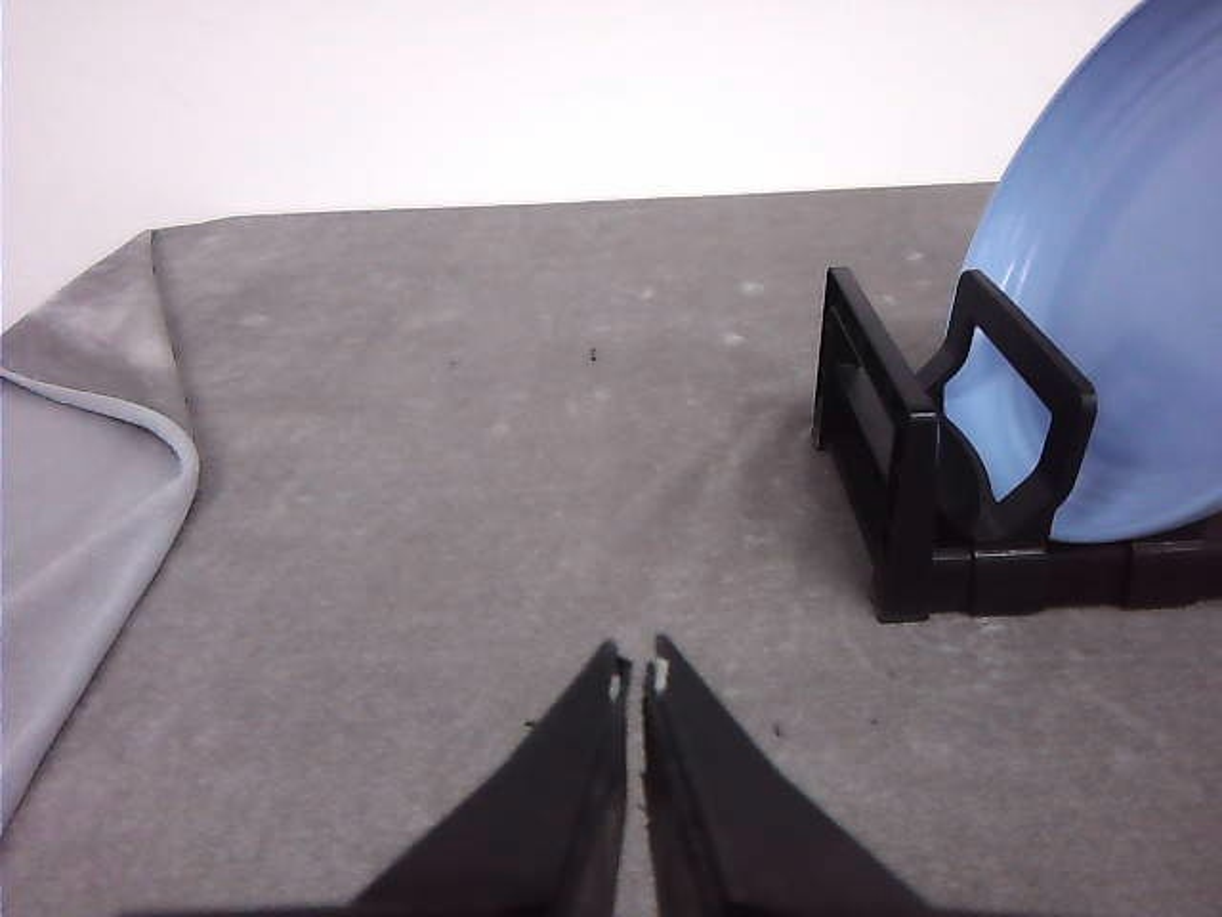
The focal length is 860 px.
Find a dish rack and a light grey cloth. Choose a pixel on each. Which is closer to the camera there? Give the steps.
Dish rack: pixel (951, 549), depth ≈ 28.5 cm
Light grey cloth: pixel (503, 438), depth ≈ 40.4 cm
Compare the depths: 28.5 < 40.4
Closer: dish rack
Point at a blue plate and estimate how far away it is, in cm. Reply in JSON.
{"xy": [1100, 228], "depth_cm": 33.9}
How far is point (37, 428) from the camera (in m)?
0.427
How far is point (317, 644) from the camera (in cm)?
29.6
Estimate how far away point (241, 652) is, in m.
0.294
